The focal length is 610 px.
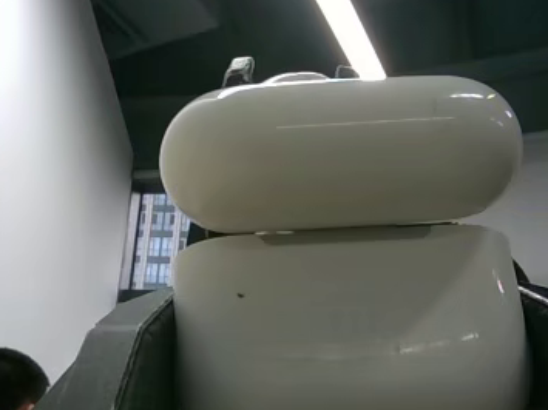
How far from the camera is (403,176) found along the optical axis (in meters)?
0.085

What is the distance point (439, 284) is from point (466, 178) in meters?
0.015

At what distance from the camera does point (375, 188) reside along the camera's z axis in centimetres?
8.5

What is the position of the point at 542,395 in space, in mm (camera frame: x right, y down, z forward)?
(39, 28, 86)

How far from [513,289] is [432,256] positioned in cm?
1.3

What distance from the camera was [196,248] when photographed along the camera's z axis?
0.094 metres

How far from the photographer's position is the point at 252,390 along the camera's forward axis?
0.268ft

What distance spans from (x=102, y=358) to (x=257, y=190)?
1.20 inches

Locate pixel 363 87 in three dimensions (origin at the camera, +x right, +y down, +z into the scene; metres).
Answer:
(0.013, -0.017, 0.088)

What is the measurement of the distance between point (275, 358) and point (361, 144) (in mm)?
32

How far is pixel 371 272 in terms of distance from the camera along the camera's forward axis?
0.289ft

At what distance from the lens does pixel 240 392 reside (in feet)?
0.270

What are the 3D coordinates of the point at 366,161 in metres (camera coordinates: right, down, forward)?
(0.013, -0.006, 0.084)

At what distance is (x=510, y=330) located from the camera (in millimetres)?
84

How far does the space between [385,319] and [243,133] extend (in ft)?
0.107

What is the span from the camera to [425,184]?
0.279 feet

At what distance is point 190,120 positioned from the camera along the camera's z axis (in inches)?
3.54
